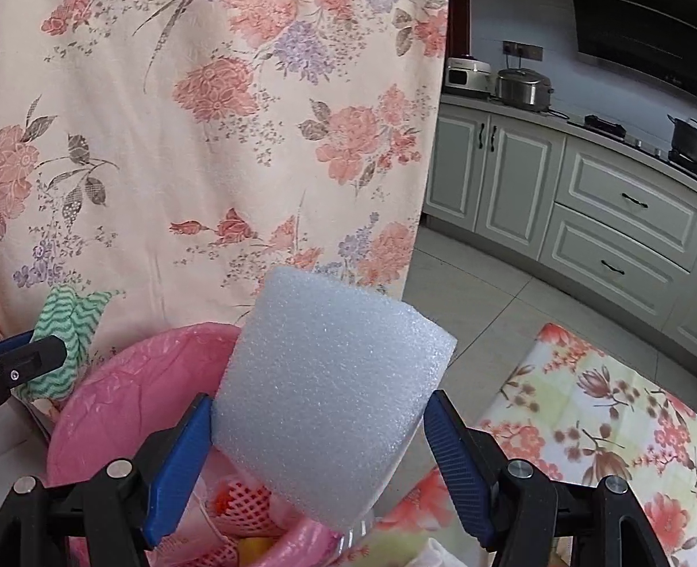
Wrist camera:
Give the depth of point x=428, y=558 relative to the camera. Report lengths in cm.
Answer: 17.7 centimetres
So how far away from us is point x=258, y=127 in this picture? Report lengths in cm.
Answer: 33.8 centimetres
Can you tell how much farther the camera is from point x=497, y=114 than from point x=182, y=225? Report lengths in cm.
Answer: 108.6 centimetres
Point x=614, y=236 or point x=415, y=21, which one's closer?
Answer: Point x=415, y=21
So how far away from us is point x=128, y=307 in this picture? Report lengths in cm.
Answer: 33.2 centimetres
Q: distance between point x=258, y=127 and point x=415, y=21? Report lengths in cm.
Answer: 32.9 centimetres
